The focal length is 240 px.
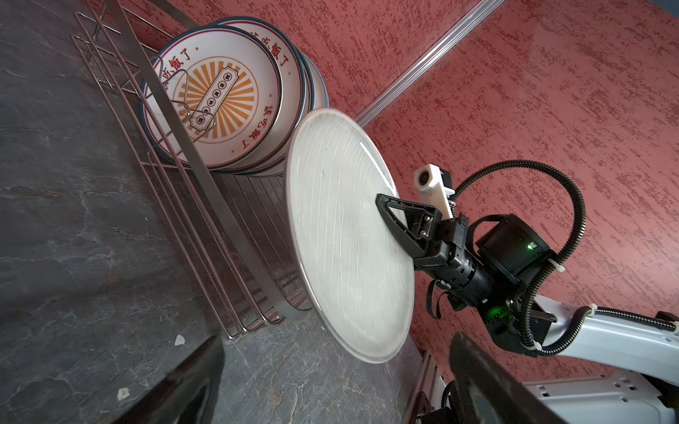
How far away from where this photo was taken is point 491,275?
12.11 inches

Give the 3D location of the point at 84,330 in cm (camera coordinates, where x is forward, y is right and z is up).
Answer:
(16.9, -18.0, -7.9)

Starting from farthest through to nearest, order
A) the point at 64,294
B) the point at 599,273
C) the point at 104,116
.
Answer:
the point at 599,273 > the point at 104,116 > the point at 64,294

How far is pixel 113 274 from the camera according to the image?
201 mm

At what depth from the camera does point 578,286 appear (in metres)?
0.590

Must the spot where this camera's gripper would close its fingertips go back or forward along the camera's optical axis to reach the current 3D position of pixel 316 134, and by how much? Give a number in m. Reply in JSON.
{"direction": "forward", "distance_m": 0.099}

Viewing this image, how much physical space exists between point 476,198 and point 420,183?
470 mm

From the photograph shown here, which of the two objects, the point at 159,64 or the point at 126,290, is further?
the point at 159,64

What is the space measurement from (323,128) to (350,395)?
0.352 meters

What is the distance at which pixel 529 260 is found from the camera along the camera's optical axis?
280 mm

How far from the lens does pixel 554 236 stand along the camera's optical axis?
2.045ft

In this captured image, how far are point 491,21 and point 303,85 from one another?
0.807 metres

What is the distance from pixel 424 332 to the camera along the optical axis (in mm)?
734

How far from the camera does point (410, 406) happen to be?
456 millimetres

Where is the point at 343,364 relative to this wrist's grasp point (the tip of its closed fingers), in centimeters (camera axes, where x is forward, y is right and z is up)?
(28.1, 1.1, -17.5)

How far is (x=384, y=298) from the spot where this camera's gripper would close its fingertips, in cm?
14.8

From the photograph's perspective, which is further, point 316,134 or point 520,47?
point 520,47

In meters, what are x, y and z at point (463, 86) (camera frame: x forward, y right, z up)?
(0.767, 0.407, 0.373)

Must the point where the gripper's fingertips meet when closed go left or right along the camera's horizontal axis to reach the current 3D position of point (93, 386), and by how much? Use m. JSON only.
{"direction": "left", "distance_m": 0.161}

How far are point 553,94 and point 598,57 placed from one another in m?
0.119

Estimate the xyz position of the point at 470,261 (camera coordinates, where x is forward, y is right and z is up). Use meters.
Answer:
(0.294, 0.165, -0.059)

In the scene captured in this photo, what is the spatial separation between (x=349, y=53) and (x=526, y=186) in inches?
23.71

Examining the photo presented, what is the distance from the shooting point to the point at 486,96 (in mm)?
733

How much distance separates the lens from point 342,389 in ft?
1.123

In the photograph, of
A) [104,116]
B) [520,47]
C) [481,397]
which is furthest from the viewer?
[520,47]

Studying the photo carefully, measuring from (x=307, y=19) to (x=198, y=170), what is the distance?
508mm
